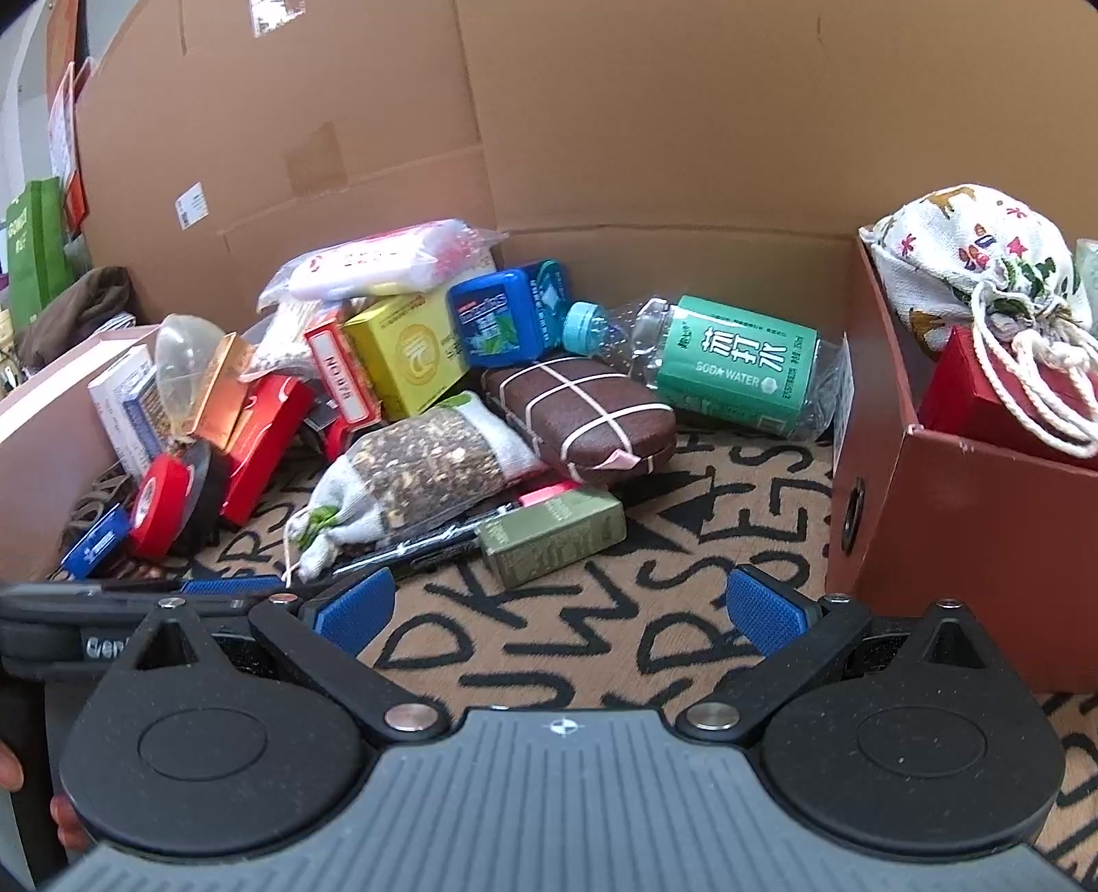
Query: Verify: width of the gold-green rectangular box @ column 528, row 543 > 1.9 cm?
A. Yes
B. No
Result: A
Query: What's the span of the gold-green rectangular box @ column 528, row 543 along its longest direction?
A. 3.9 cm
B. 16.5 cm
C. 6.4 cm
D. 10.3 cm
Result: C
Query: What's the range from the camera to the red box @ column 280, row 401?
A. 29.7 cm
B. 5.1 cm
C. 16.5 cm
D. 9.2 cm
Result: A
